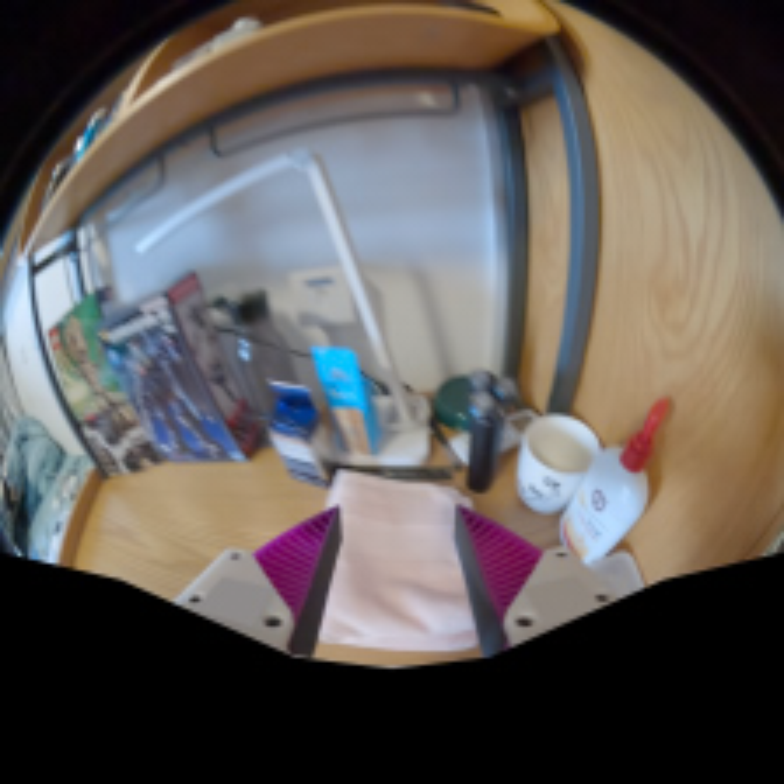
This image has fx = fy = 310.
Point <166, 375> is 189 mm above the work surface.
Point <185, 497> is 0 mm above the work surface.
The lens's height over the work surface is 337 mm.
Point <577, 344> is 180 mm above the work surface.
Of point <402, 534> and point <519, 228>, point <402, 534> is lower.
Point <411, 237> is 274 mm above the work surface.
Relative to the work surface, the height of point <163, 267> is 330 mm.
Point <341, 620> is 44 mm above the work surface.
